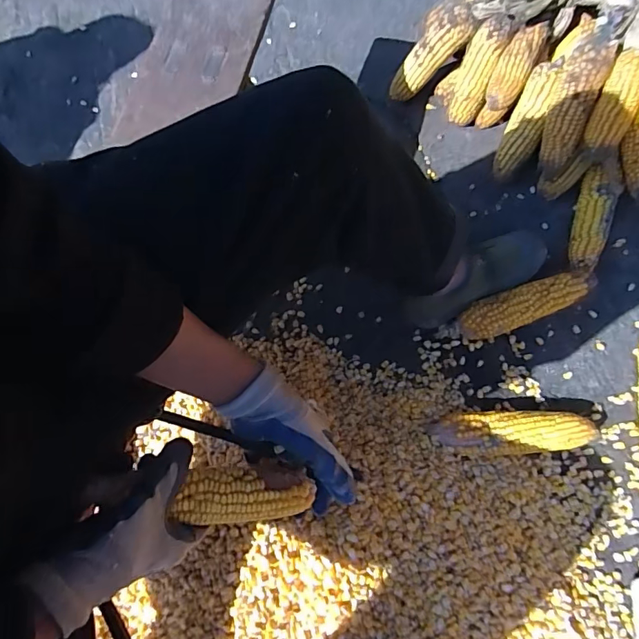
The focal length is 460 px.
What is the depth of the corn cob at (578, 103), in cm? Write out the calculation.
Edge pixels: (609, 25), (538, 186)
Real size ≈ 25.7 cm
Size in the image = √((609 − 538)² + (186 − 25)²) = 176 px
Distance from the camera = focal length × real size ÷ size in the image = 460 × 25.7 ÷ 176 = 67.2 cm
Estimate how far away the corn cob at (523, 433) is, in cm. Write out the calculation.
Edge pixels: (427, 433), (598, 433)
Real size ≈ 23.4 cm
Size in the image = 598 − 427 = 171 px
Distance from the camera = focal length × real size ÷ size in the image = 460 × 23.4 ÷ 171 = 62.9 cm
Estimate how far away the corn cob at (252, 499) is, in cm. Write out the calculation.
Edge pixels: (174, 498), (316, 491)
Real size ≈ 12.3 cm
Size in the image = √((316 − 174)² + (498 − 491)²) = 142 px
Distance from the camera = focal length × real size ÷ size in the image = 460 × 12.3 ÷ 142 = 39.8 cm
